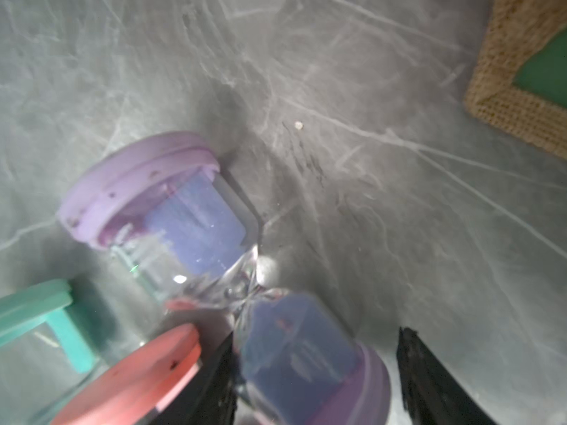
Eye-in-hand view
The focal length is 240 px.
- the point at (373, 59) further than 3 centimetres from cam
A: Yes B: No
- A
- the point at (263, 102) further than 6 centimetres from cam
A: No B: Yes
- B
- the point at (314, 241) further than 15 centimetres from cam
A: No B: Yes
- A
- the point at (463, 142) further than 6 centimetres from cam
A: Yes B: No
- A
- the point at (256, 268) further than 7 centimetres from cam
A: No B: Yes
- B
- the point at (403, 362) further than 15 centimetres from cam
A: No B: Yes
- A
